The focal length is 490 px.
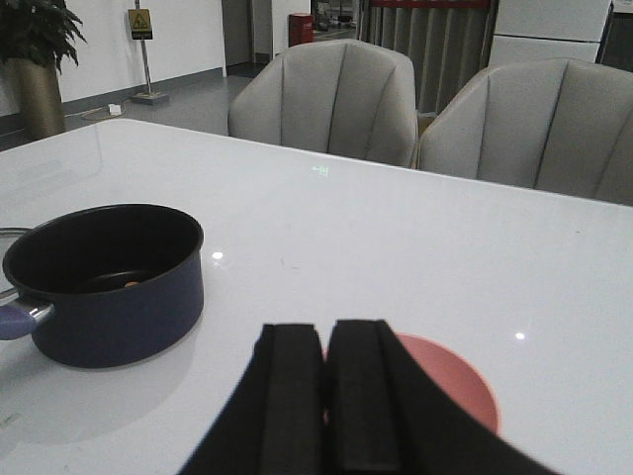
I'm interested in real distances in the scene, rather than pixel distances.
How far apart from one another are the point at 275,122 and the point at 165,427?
3.218ft

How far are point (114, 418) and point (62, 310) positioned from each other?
0.094 metres

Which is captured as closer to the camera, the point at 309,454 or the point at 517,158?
the point at 309,454

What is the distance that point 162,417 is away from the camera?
38.6cm

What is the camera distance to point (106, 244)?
0.537 m

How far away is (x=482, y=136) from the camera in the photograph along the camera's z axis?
3.547 ft

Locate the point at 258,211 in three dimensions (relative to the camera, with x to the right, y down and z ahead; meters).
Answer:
(-0.082, -0.022, 0.727)

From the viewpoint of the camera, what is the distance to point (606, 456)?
0.364 m

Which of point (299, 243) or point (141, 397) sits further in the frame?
point (299, 243)

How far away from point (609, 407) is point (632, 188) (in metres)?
0.656

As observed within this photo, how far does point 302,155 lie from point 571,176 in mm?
564

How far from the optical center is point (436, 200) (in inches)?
30.28

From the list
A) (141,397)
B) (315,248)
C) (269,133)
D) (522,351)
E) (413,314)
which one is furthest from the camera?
(269,133)

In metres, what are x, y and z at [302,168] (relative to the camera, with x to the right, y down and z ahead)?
(-0.021, -0.104, 0.883)

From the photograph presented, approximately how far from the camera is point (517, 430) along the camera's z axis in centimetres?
38.3

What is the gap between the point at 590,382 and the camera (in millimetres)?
430

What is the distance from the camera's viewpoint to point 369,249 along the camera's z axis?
0.628 metres

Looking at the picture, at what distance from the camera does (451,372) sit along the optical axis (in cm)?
37.0

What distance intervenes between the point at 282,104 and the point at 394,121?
1.035 ft

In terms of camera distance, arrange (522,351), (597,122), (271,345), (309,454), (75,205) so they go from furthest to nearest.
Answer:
1. (597,122)
2. (75,205)
3. (522,351)
4. (271,345)
5. (309,454)

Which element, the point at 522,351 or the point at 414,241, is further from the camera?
the point at 414,241

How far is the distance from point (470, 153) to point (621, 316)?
623mm

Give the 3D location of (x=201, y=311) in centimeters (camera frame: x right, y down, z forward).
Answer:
(-11.4, 8.7, 49.6)
